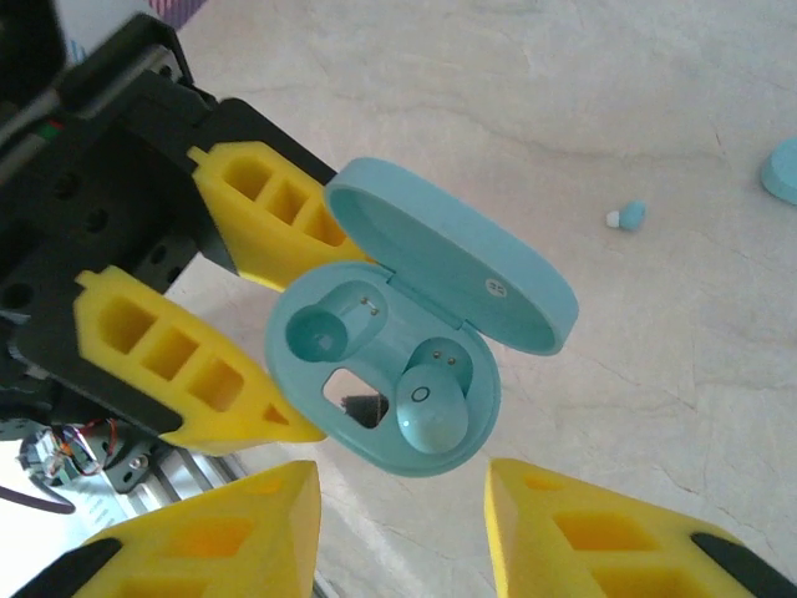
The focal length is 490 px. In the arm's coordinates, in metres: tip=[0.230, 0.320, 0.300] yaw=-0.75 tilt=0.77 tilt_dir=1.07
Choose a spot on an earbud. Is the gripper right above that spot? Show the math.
Earbud: at (430, 401)
Where the gripper would land: (411, 481)
Offset right in the picture ≈ 0.006 m
Offset up in the picture ≈ 0.016 m
Picture right, in the arm's axes = (cos(yaw), sin(yaw)) = (cos(-0.75), sin(-0.75)) = (0.732, -0.682)
Picture up, in the arm's axes = (-sin(yaw), cos(yaw)) = (0.682, 0.732)
Move = offset right × picture right + offset up × picture up = 0.006 × (0.732, -0.682) + 0.016 × (0.682, 0.732) = (0.015, 0.008) m
Target = tip + move = (0.230, 0.320) + (0.015, 0.008) = (0.245, 0.328) m
Length of the move = √(0.015² + 0.008²) = 0.017 m
Lined up (within 0.02 m)? 0.017 < 0.02, so yes
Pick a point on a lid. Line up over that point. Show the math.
Lid: at (463, 256)
Where the gripper would land: (411, 481)
Offset right in the picture ≈ 0.014 m
Offset up in the picture ≈ 0.043 m
Picture right, in the arm's axes = (cos(yaw), sin(yaw)) = (cos(-0.75), sin(-0.75)) = (0.732, -0.682)
Picture up, in the arm's axes = (-sin(yaw), cos(yaw)) = (0.682, 0.732)
Move = offset right × picture right + offset up × picture up = 0.014 × (0.732, -0.682) + 0.043 × (0.682, 0.732) = (0.040, 0.022) m
Target = tip + move = (0.230, 0.320) + (0.040, 0.022) = (0.270, 0.342) m
Length of the move = √(0.040² + 0.022²) = 0.046 m
Lined up before the move (within 0.02 m)? 0.046 ≥ 0.02, so no
